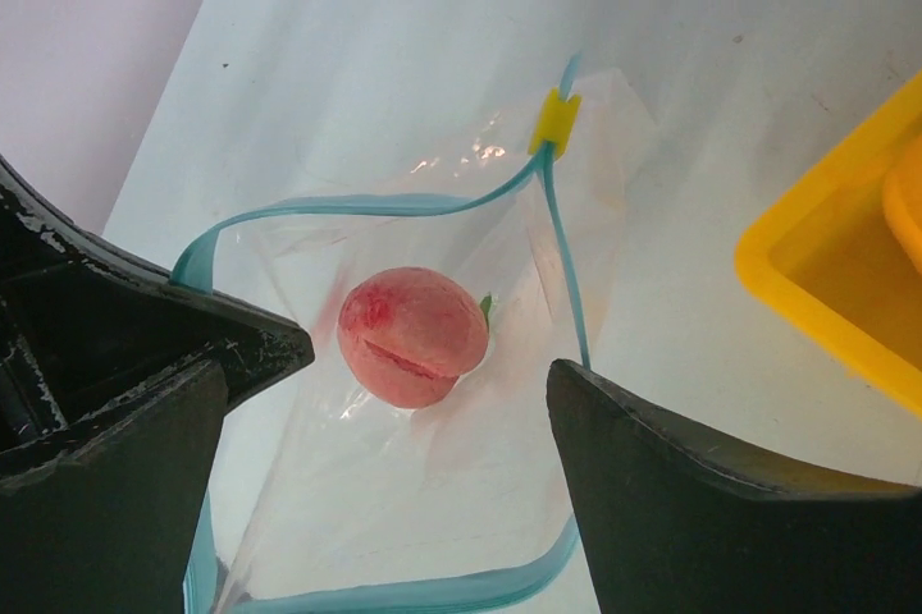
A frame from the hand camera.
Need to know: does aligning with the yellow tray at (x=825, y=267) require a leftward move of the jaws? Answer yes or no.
no
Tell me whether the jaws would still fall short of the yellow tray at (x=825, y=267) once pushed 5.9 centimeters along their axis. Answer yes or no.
yes
